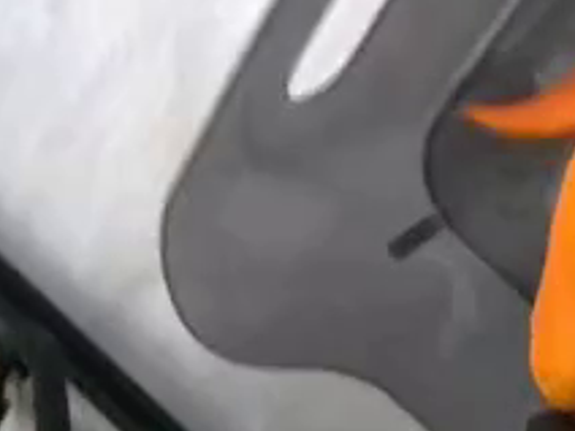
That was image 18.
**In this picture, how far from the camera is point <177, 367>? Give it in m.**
0.282m from the camera.

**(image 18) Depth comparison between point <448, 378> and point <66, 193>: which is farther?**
Farther: point <66, 193>

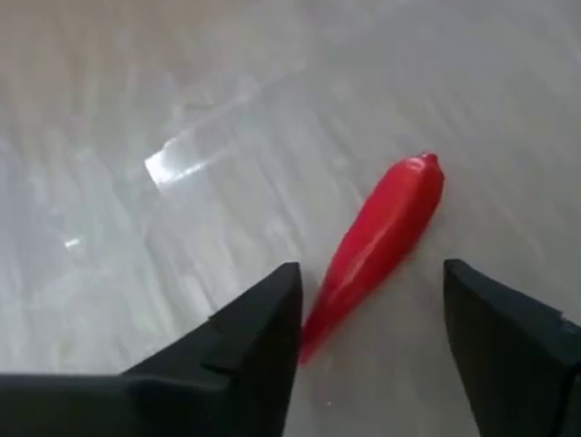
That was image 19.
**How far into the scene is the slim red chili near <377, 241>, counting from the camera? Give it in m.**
It's about 0.093m away.

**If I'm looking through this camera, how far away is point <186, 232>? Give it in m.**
Its depth is about 0.115m.

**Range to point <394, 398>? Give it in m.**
I'd estimate 0.093m.

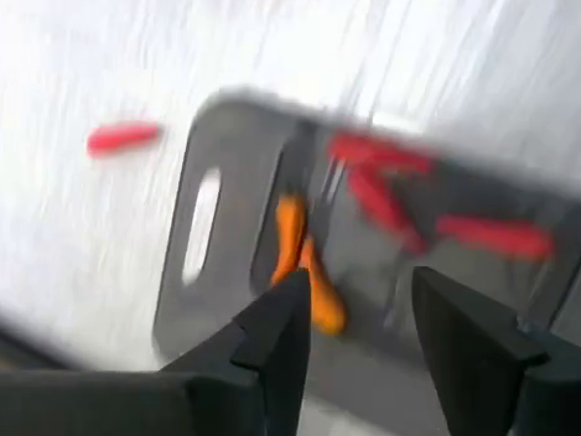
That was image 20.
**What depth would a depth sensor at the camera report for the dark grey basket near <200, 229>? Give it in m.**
0.268m from the camera.

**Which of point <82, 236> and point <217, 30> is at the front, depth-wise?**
Point <217, 30> sits closer.

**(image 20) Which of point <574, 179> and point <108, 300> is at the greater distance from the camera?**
My answer is point <108, 300>.

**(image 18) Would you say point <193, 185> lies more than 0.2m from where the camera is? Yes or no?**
Yes.

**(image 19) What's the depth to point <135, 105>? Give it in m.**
Maybe 0.127m.

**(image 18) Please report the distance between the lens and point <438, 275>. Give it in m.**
About 0.222m from the camera.

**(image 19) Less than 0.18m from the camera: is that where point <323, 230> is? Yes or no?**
Yes.

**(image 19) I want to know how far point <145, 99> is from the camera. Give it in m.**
Point <145, 99> sits about 0.127m away.

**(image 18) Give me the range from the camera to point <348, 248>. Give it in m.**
About 0.234m.

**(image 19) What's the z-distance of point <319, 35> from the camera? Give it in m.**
That's 0.119m.

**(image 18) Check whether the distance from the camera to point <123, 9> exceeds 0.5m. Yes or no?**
No.

